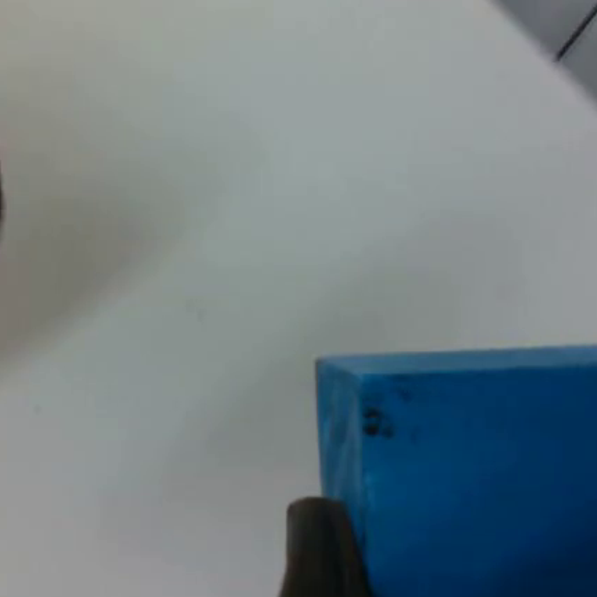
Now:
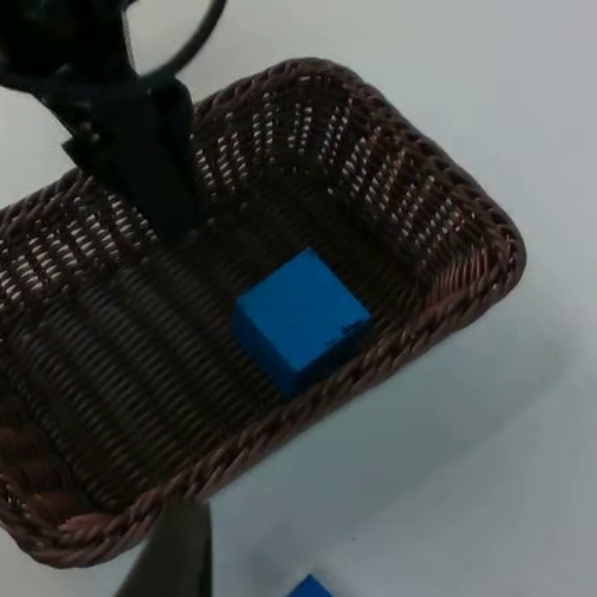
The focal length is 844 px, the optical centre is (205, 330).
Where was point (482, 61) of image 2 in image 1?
out of view
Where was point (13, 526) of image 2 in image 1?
out of view
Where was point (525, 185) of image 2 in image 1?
[180, 88]
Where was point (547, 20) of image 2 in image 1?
out of view
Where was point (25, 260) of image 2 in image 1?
out of view
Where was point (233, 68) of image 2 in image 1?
out of view
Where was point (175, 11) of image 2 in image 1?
out of view
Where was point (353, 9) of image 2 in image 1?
out of view
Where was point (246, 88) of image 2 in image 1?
out of view
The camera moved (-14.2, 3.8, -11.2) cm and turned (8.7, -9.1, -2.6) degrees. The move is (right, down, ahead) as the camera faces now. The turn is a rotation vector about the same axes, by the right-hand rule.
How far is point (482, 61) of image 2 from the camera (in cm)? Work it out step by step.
In image 1: out of view, so can't triangulate
Depth ≈ 57.9 cm
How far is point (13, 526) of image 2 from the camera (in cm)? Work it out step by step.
In image 1: out of view, so can't triangulate
Depth ≈ 37.0 cm
